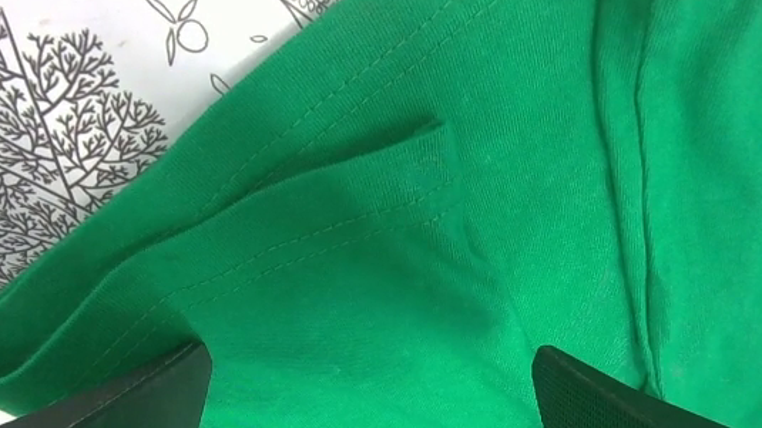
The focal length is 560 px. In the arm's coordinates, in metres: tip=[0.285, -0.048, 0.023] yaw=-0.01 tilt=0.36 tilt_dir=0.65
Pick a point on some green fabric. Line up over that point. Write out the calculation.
Green fabric: at (526, 147)
Going straight down, the gripper lands at: (355, 334)
Offset right in the image ≈ 0.044 m
Offset up in the image ≈ 0.050 m
Image right, in the arm's axes = (cos(yaw), sin(yaw)) = (cos(-0.01), sin(-0.01)) = (1.000, -0.010)
Image up, in the arm's axes = (-sin(yaw), cos(yaw)) = (0.010, 1.000)
Move = offset right × image right + offset up × image up = 0.044 × (1.000, -0.010) + 0.050 × (0.010, 1.000) = (0.044, 0.050) m
New position = tip + move = (0.285, -0.048) + (0.044, 0.050) = (0.329, 0.002) m
Distance to move = √(0.044² + 0.050²) = 0.067 m
Lined up before the move (within 0.02 m)? 0.067 ≥ 0.02, so no
